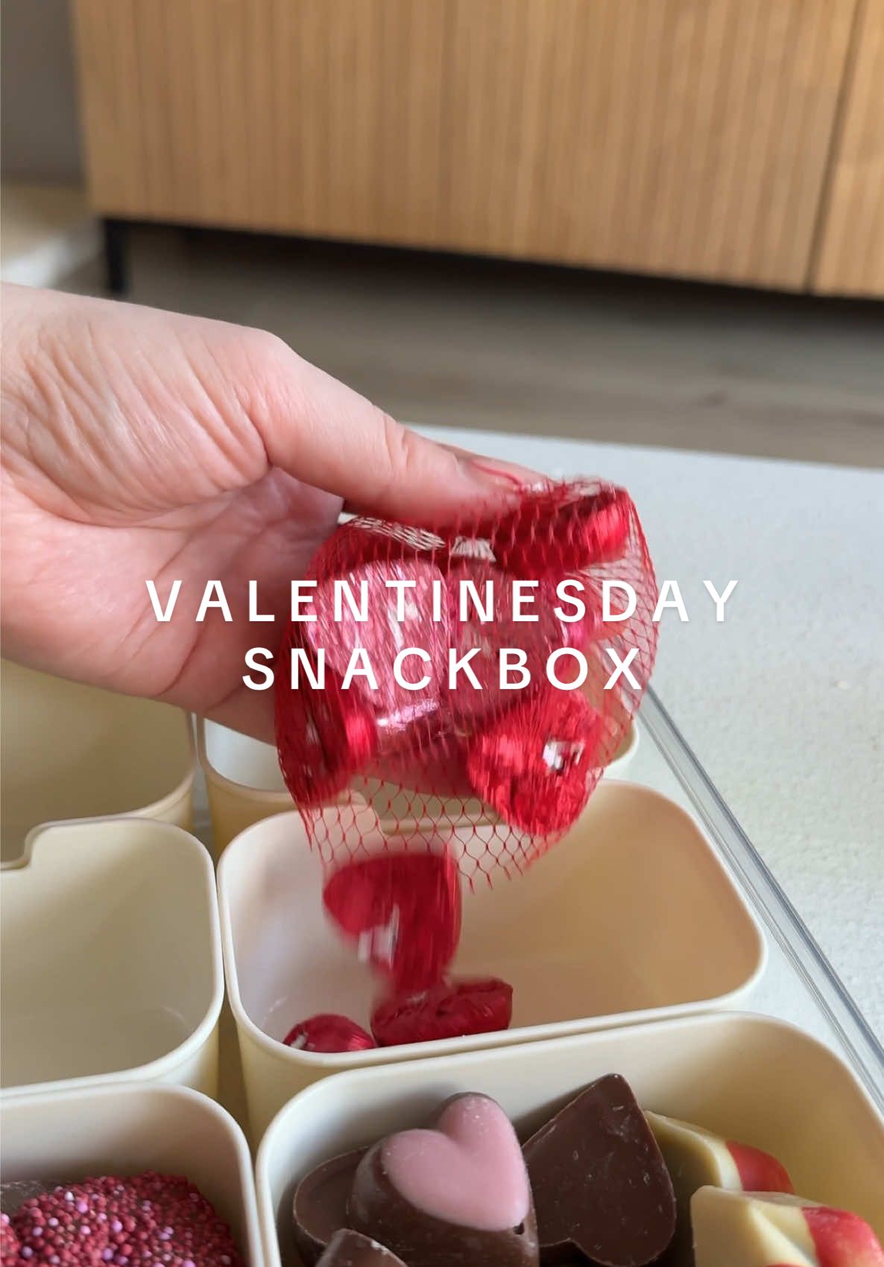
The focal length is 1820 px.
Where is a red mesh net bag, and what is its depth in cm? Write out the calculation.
Pixel: (448, 697)
Opposite edges: (326, 902), (619, 491)
Span in pixels = sqrt((619 - 326)^2 + (902 - 491)^2) = 505 px
Real span: about 10.1 cm
Distance from the camera = focal length * real span / span in pixels = 1820 * 10.1 / 505 = 36.4 cm
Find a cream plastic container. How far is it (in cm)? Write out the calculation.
Pixel: (522, 932)
Opposite edges: (226, 974), (747, 910)
Span in pixels = sqrt((747 - 226)^2 + (974 - 910)^2) = 525 px
Real span: about 11.0 cm
Distance from the camera = focal length * real span / span in pixels = 1820 * 11.0 / 525 = 38.1 cm
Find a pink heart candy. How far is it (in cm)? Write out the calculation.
Pixel: (463, 1167)
Opposite edges: (390, 1137), (529, 1194)
Span in pixels = sqrt((529 - 390)^2 + (1194 - 1137)^2) = 150 px
Real span: about 2.6 cm
Distance from the camera = focal length * real span / span in pixels = 1820 * 2.6 / 150 = 31.5 cm
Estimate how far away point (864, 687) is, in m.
0.461
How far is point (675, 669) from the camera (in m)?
0.466
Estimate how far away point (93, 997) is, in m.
0.382
